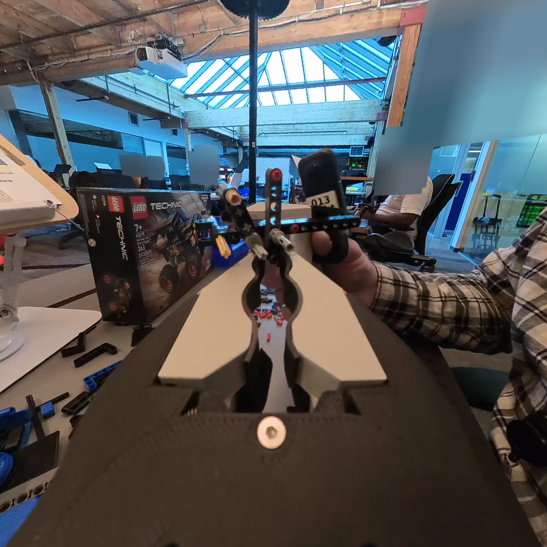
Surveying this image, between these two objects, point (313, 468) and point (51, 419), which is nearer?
point (313, 468)

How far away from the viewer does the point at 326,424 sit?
0.05m

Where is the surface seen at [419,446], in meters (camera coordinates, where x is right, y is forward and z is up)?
(0.032, 0.050, -0.038)

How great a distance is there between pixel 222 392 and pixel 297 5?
16.330ft

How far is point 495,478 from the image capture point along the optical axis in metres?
0.17

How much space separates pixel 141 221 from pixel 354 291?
11.65 inches

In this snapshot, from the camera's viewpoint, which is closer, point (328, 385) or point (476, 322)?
point (328, 385)

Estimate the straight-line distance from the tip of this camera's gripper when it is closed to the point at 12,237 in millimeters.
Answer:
365

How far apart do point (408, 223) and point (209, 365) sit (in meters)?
1.85

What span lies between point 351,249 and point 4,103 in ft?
27.14

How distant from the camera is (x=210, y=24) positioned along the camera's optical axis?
11.998ft

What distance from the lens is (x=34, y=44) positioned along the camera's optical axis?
4270mm

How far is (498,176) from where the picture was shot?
312.1cm

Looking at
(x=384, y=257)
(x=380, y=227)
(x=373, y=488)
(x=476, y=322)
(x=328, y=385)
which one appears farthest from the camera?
(x=380, y=227)

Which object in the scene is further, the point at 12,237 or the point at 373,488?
the point at 12,237

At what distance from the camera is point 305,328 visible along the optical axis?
79 mm

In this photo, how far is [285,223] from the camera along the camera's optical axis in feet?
0.43

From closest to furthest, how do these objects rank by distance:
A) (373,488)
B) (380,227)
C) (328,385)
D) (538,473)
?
(373,488), (328,385), (538,473), (380,227)

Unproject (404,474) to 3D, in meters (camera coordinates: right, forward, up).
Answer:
(0.025, 0.043, -0.038)

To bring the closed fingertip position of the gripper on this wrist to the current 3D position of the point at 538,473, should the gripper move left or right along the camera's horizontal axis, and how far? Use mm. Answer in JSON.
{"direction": "right", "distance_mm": 215}

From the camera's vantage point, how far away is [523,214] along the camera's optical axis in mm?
3142

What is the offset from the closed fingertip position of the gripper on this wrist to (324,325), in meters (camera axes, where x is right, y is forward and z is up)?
(0.018, -0.072, -0.034)

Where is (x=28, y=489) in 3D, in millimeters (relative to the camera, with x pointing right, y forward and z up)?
(-171, 160, -151)

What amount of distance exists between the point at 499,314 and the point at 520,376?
0.07 m

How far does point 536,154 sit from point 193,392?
4370 mm

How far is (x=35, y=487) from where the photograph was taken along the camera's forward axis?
0.16m

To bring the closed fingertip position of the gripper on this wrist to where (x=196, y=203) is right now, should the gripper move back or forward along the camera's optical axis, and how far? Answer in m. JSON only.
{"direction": "forward", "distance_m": 0.316}
